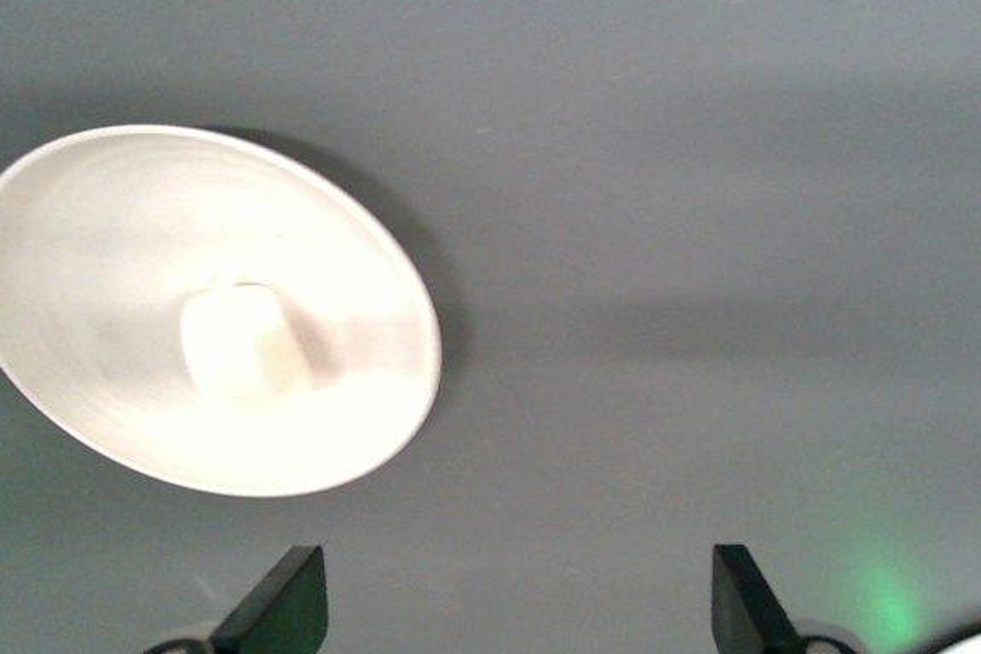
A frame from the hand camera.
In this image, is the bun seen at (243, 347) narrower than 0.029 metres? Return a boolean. False
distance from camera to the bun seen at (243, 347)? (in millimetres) 286 millimetres.
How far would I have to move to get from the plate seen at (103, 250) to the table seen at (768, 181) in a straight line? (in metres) 0.302 metres.
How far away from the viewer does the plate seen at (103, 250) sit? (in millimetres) 296 millimetres.
